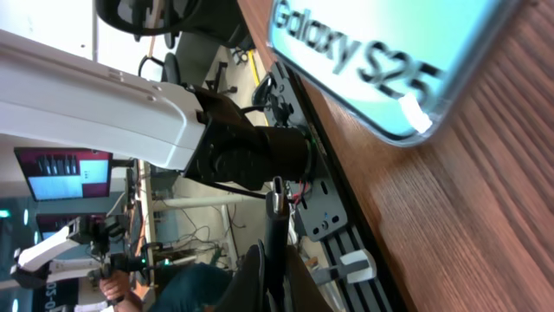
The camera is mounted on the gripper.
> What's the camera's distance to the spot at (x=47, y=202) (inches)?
approximately 61.4 in
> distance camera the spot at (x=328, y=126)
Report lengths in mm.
approximately 337 mm
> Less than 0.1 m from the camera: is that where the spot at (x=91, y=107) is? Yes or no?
no
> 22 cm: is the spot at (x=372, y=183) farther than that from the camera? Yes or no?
yes
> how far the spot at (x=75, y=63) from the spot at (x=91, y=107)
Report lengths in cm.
approximately 3.1 cm
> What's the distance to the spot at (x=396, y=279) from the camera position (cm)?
approximately 26.1 cm
